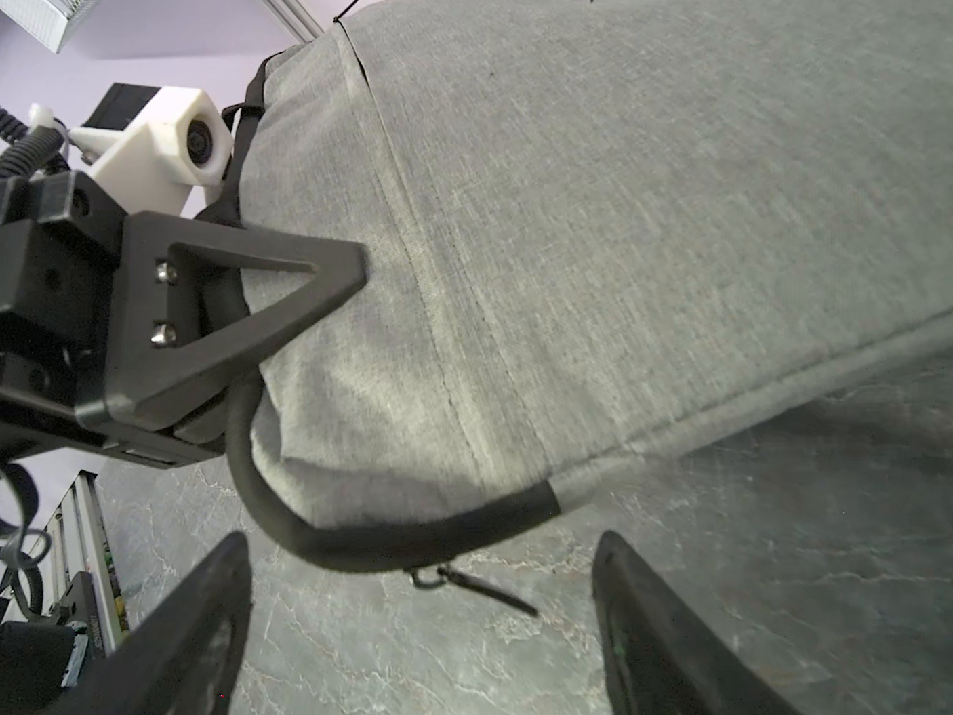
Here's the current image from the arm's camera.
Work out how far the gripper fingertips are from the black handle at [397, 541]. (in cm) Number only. 0.7
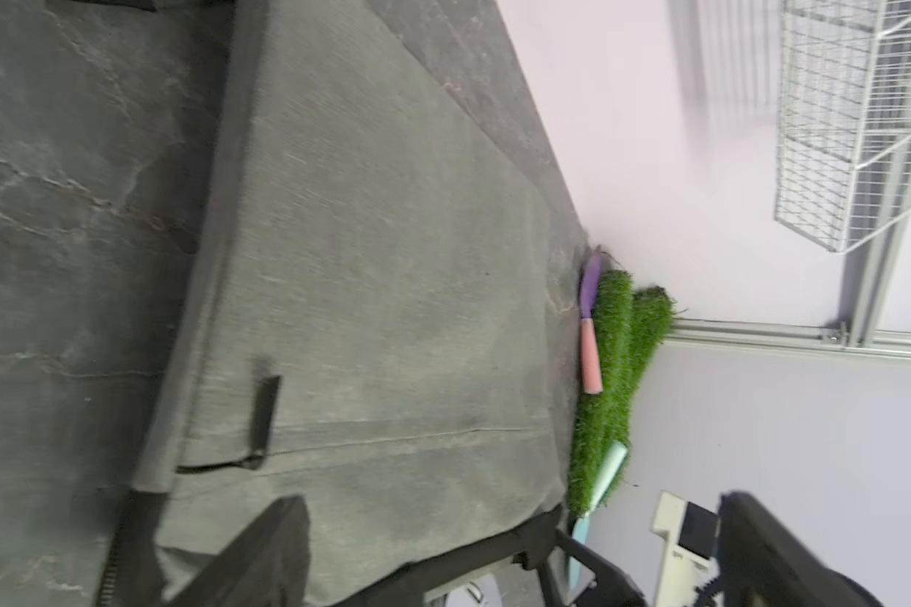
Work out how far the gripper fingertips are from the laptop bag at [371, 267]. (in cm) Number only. 17.0
